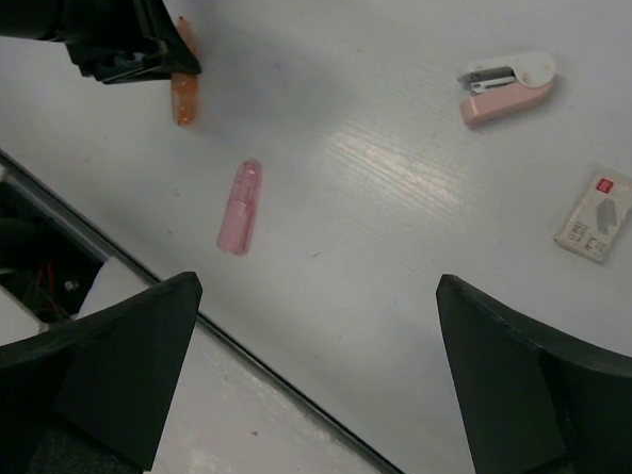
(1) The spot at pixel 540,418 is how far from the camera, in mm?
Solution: The camera is 74 mm from the spot at pixel 540,418.
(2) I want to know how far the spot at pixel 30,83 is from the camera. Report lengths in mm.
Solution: Depth: 520 mm.
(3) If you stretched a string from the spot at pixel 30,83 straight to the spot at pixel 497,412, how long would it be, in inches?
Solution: Roughly 24.6 in in a straight line.
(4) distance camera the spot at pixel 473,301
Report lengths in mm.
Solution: 111 mm or so.
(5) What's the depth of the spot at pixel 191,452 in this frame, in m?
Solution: About 0.409 m from the camera.
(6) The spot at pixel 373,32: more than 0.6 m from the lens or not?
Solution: No.
